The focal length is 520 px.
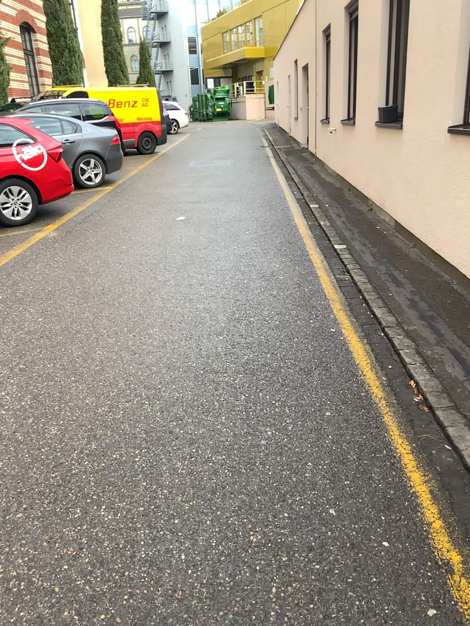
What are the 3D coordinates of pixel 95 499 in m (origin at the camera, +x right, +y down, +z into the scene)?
(-0.57, 0.80, 2.15)

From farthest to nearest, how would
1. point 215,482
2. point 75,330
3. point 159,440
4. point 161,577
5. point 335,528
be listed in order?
point 75,330
point 159,440
point 215,482
point 335,528
point 161,577

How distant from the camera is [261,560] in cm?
185

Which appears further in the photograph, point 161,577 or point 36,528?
point 36,528

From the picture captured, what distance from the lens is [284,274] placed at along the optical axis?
4.71m

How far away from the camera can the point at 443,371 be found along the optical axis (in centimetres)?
294

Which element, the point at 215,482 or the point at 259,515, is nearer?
the point at 259,515

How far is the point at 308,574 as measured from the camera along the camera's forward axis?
179 cm

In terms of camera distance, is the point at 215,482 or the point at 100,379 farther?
the point at 100,379

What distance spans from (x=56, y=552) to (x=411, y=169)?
14.3ft

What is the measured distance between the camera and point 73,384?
303cm

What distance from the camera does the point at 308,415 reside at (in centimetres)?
269

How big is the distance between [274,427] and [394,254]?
9.69 feet

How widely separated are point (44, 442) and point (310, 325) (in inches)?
78.0

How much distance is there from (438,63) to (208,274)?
2569 millimetres

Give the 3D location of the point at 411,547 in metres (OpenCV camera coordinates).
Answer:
(0.64, 0.88, 1.89)

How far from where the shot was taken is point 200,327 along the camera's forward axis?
3748mm

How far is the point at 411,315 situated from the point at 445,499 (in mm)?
1808

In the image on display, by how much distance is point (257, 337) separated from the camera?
141 inches

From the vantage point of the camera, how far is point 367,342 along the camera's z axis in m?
3.47

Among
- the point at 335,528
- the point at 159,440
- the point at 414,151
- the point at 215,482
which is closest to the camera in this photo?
the point at 335,528

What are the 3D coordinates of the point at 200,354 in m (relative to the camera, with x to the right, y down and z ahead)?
(-0.21, 0.31, 3.36)

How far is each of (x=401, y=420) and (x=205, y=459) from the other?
3.31 feet
